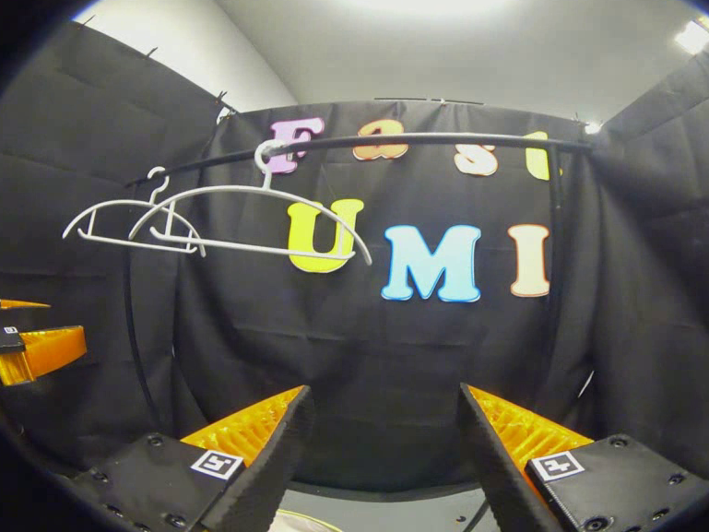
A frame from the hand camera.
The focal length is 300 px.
Prompt: Range to the spot at column 333, row 177 (inches)?
Response: 44.6

Prompt: i need the depth for the spot at column 490, row 128
Answer in inches.
Response: 40.7

Prompt: Could you estimate how far the spot at column 608, row 159 is from the camera (inches)?
Response: 28.9

Prompt: So how far away from us is the spot at column 533, row 94 in this picture (inches)?
Response: 79.9

Prompt: From where the camera sits, does the spot at column 396, row 360 lie nearer than the spot at column 213, row 83? (Y/N)
Response: Y.

Prompt: If I'm looking through this camera, how far away is the spot at column 179, row 112 (inches)?
Response: 39.5

